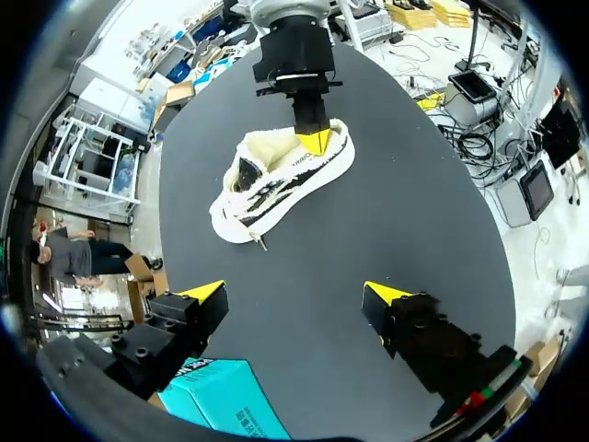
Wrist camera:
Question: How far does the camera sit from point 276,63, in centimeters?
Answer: 16.8 cm.

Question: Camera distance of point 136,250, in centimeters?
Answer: 223.3 cm.

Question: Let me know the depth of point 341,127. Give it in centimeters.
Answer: 24.0 cm.

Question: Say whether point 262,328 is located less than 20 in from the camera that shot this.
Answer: Yes.

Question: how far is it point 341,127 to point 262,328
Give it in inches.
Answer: 13.3 in.

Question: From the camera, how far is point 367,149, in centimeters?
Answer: 26.8 cm.

